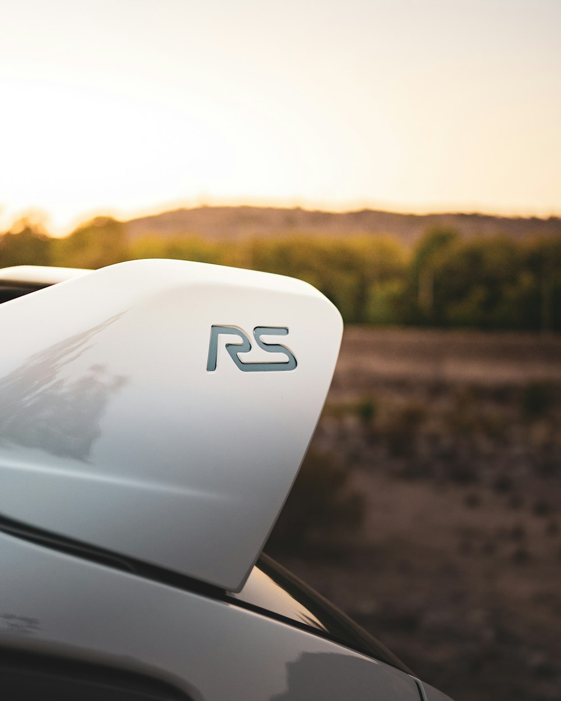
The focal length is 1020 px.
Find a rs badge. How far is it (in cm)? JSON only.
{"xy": [247, 347], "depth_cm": 88.3}
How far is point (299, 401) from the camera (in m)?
0.88
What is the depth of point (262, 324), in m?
0.89
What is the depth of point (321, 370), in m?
0.89
